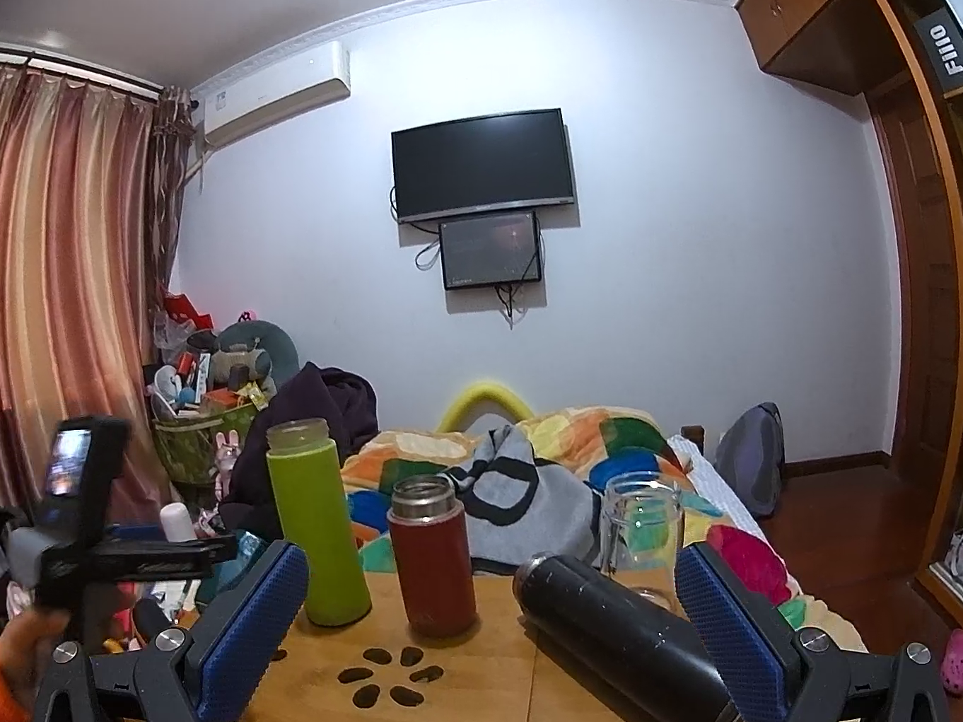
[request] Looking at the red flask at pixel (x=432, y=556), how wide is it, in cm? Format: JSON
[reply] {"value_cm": 5.9}
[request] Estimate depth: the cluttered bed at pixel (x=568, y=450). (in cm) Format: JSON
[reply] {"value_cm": 100.9}
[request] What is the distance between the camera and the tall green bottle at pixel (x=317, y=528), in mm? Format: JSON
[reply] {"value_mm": 337}
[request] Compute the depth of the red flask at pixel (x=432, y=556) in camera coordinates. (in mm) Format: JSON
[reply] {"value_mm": 316}
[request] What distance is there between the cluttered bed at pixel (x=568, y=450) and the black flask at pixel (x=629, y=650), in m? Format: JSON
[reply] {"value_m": 0.791}
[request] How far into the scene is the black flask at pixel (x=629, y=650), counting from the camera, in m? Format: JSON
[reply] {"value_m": 0.229}
